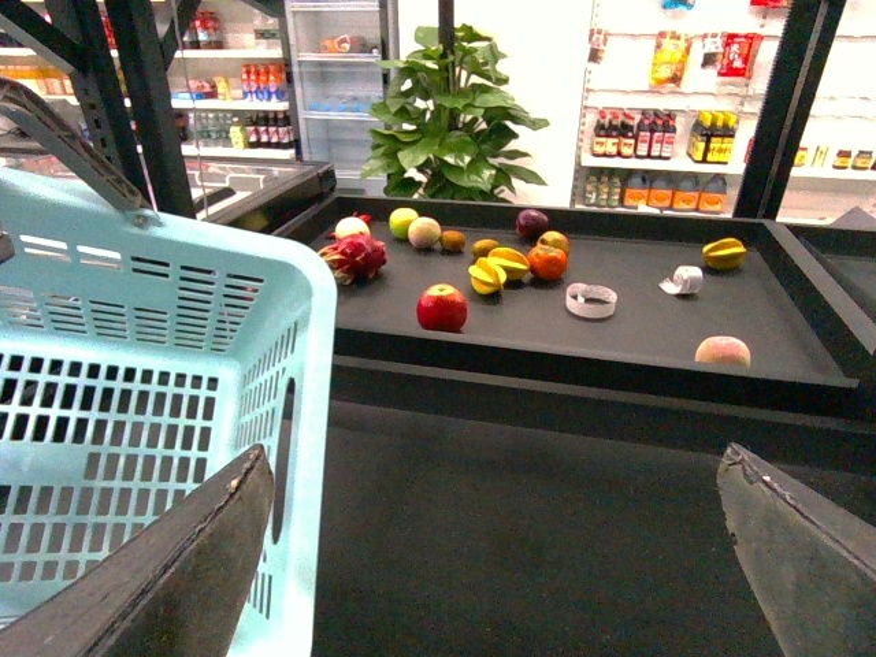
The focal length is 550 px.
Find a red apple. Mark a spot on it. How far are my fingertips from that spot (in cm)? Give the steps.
Where the fingertips would meet: at (481, 457), depth ≈ 10.0 cm
Red apple: at (441, 307), depth ≈ 98.7 cm
Ahead = object depth − fingertip depth = 98.7 − 10.0 = 88.7 cm
Right of the fingertips ≈ -0.3 cm
Down from the fingertips ≈ -7.3 cm
Distance = √(ahead² + right² + down²) = √(88.7² + (-0.3)² + (-7.3)²) = 89.0 cm
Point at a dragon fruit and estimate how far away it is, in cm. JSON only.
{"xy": [353, 256], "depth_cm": 117.7}
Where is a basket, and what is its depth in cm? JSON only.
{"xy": [149, 411], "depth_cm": 45.8}
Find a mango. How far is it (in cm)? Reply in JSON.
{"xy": [726, 251], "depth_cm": 121.9}
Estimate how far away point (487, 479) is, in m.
0.684
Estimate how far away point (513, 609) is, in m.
0.541
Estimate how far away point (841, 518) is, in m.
0.076
